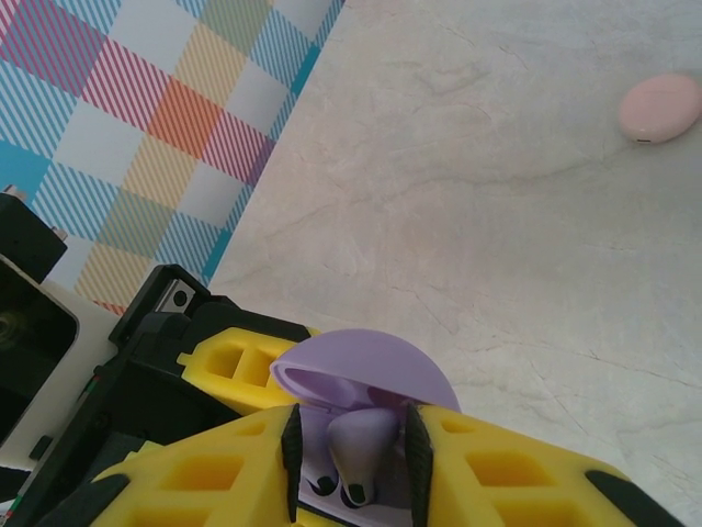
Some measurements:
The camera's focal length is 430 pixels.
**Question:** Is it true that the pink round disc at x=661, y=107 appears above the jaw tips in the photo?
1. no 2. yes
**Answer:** 2

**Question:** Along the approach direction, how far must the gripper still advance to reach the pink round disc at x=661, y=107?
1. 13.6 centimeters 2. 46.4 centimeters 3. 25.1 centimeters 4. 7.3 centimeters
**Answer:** 3

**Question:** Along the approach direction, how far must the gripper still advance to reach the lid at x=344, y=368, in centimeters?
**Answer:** 0.8 centimeters.

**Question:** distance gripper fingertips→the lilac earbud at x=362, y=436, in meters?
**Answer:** 0.004 meters.

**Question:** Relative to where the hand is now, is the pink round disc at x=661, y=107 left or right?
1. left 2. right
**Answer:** 2

